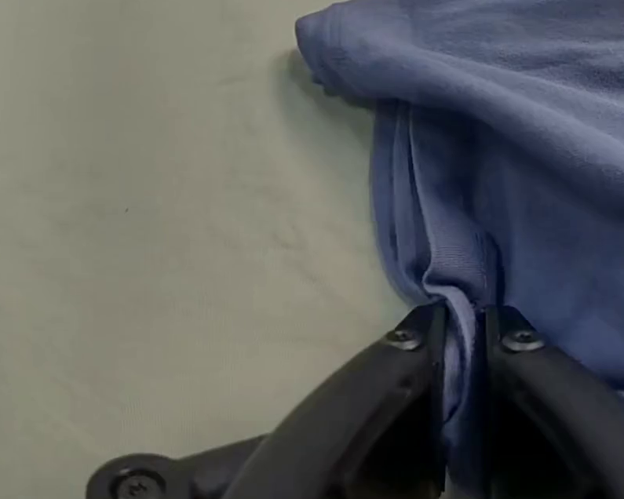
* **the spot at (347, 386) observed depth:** 8.6 centimetres
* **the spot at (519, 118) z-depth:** 10.5 centimetres
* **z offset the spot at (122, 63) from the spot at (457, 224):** 9.7 centimetres
